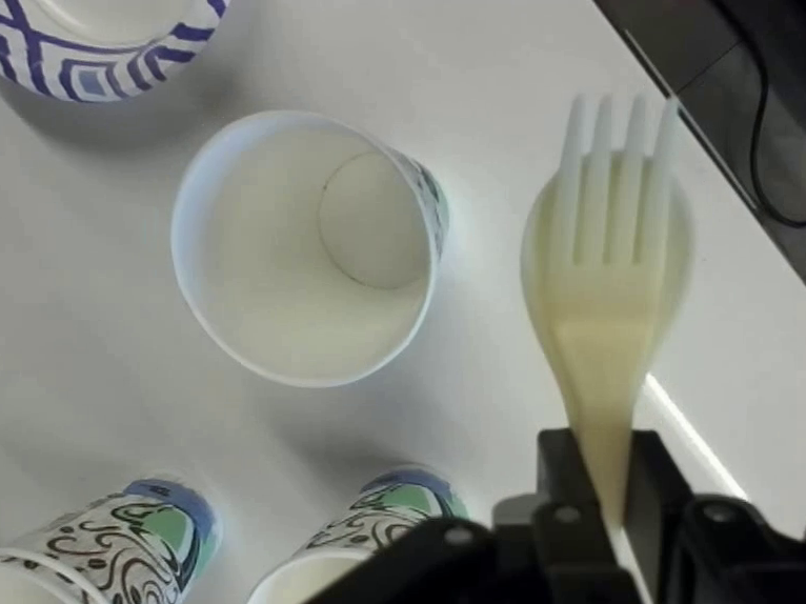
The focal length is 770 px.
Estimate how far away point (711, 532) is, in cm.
12.2
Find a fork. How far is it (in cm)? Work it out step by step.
Position in the image: (602, 254)
Edges: (529, 313), (674, 310)
Span in pixels = √((674 − 529)² + (313 − 310)²) = 145 px
Real span ≈ 3.3 cm
Distance from the camera = focal length × real span ÷ span in pixels = 770 × 3.3 ÷ 145 = 17.5 cm
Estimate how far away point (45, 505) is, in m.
0.43
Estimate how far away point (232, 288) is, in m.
0.27
